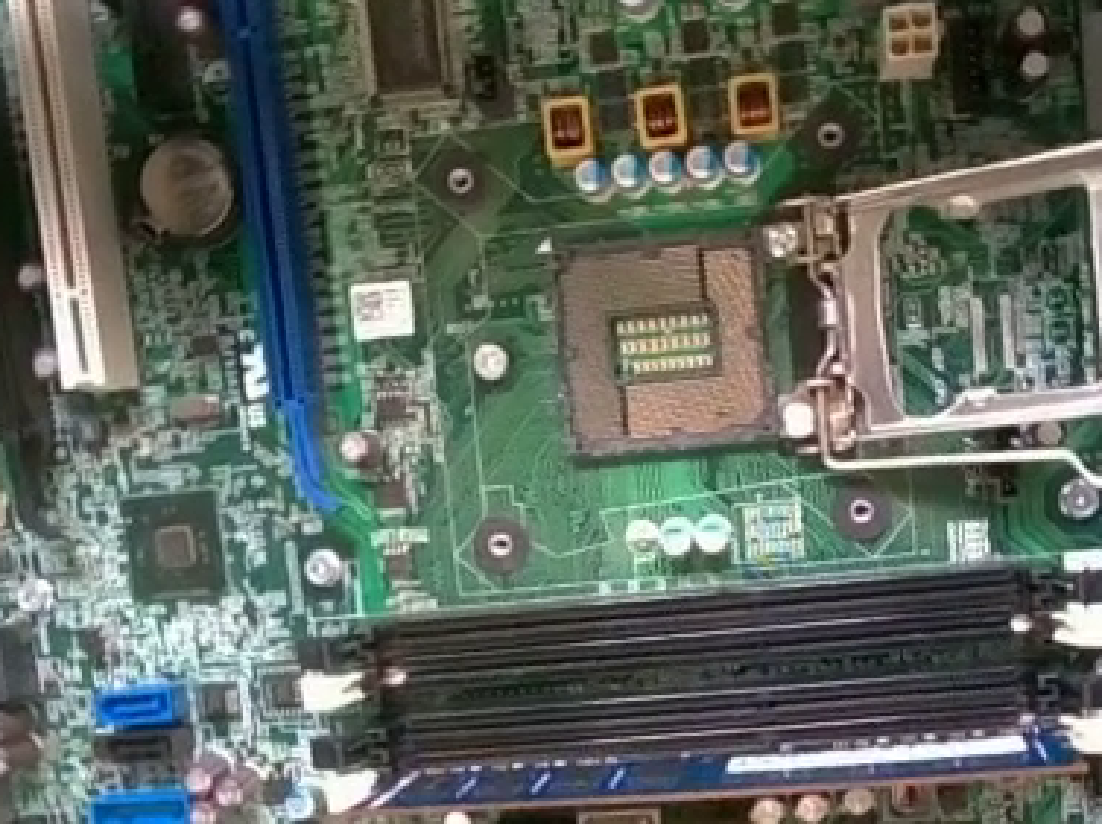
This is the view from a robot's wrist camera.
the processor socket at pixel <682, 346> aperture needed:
41 mm
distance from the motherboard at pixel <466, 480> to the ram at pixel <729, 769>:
82 mm
